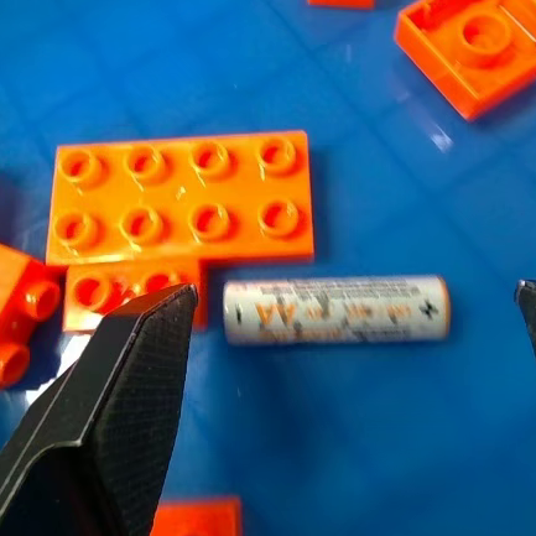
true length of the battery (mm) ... 50
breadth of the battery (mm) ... 15
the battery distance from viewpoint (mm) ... 107
